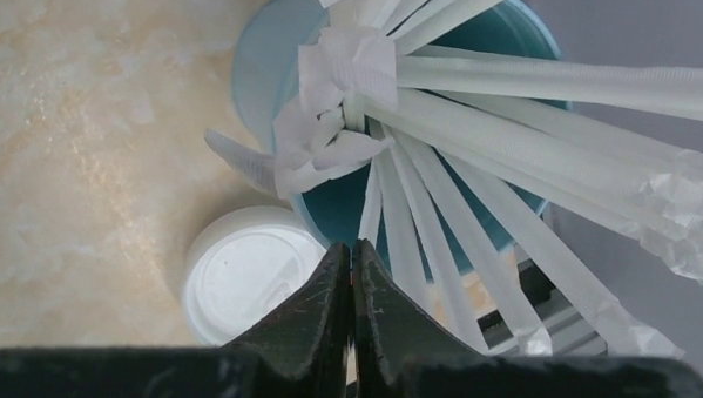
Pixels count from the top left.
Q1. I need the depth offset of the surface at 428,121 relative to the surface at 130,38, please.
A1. -7 cm

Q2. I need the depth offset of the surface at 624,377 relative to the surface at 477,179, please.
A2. -17 cm

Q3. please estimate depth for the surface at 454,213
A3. 18 cm

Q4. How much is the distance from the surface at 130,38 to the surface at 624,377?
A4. 29 cm

